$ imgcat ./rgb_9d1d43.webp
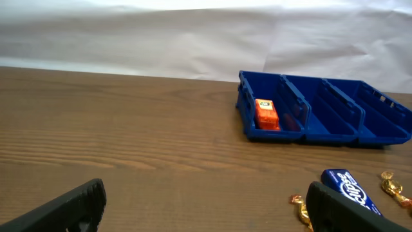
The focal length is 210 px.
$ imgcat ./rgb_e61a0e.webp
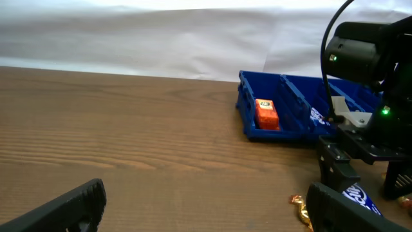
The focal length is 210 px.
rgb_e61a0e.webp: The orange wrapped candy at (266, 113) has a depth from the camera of 39.8cm.
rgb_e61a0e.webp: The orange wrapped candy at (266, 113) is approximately 4.3cm in width.
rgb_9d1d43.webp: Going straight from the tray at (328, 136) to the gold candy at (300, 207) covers 16.8cm.
